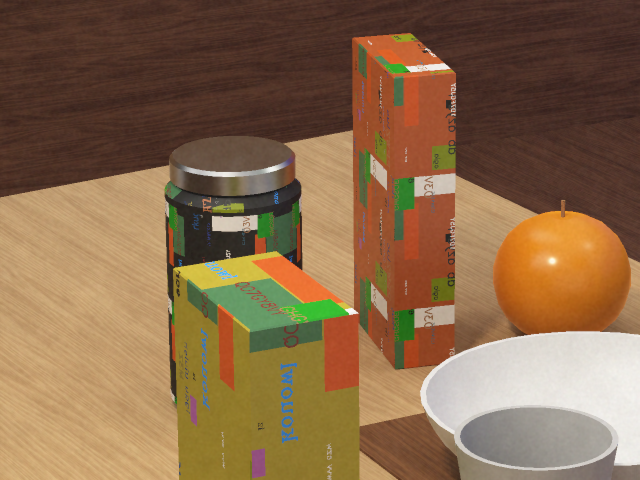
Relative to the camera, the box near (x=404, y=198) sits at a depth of 1.66 meters.
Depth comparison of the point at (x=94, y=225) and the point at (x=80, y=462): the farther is the point at (x=94, y=225).
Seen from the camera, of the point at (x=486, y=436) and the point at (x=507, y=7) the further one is the point at (x=507, y=7).
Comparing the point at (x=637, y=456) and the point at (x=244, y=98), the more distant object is the point at (x=244, y=98).
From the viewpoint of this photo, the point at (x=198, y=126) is 4.72 meters away.
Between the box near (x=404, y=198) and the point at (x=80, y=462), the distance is 0.25 meters.
